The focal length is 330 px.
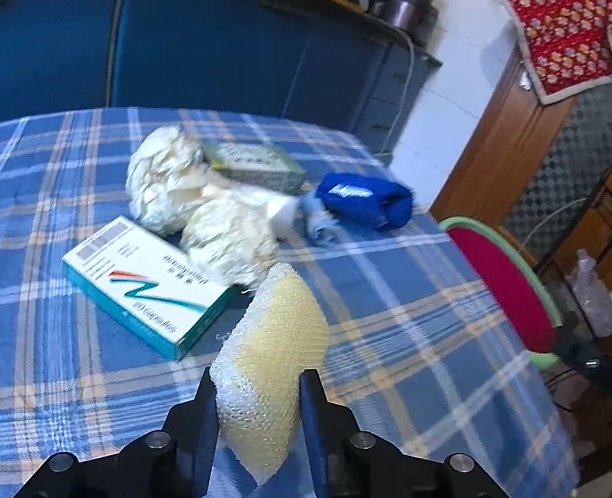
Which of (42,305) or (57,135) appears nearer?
(42,305)

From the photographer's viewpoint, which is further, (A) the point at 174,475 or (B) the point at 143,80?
(B) the point at 143,80

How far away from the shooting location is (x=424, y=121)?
132.8 centimetres

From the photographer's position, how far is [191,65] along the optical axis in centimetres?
56.0

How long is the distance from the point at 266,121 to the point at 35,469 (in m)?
0.450

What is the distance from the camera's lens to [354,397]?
0.536ft

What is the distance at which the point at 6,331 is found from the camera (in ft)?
0.382

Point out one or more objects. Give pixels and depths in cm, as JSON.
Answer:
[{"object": "yellowish bubble-wrap pouch", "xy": [276, 354], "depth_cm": 11.3}, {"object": "blue cloth", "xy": [364, 199], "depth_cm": 26.4}, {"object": "small light-blue scrap", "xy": [318, 224], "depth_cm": 24.6}, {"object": "green box", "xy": [253, 165], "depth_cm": 25.9}]

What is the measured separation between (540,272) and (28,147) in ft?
2.923

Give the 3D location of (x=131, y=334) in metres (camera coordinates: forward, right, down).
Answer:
(0.148, -0.090, 0.043)

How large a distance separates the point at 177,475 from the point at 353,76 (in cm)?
107.7

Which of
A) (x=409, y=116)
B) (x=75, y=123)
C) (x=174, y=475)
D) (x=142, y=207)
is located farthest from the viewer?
(x=409, y=116)

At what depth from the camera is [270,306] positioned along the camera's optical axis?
0.426 feet

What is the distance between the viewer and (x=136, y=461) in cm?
5.7

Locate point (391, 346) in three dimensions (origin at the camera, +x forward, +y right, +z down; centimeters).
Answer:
(20.0, 5.6, 6.1)

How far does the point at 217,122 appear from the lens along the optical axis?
0.386m

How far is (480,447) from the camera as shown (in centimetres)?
16.2

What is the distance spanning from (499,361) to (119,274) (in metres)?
0.281
